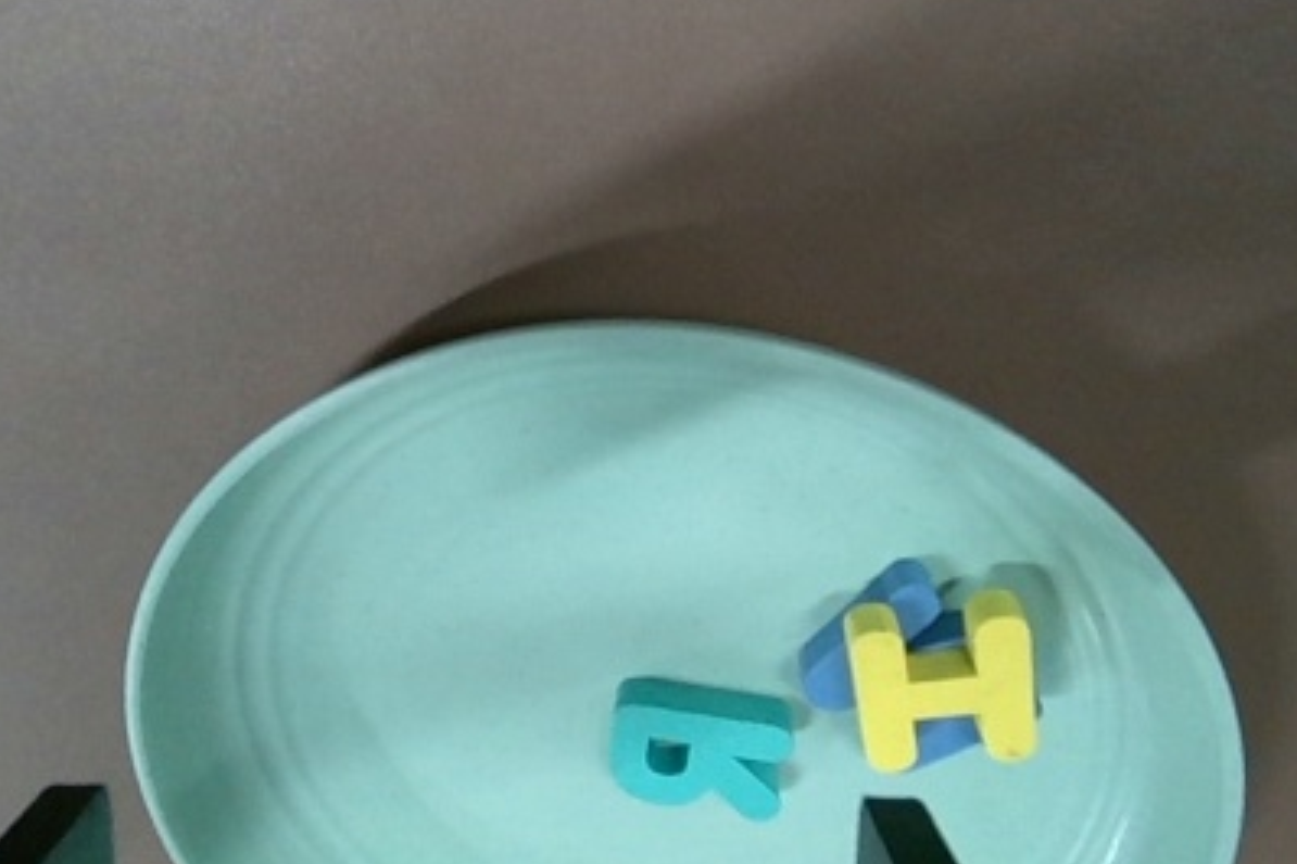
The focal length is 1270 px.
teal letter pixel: column 702, row 748
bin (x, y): Bin not found.
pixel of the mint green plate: column 461, row 663
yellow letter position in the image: column 943, row 679
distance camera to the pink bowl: Not found.
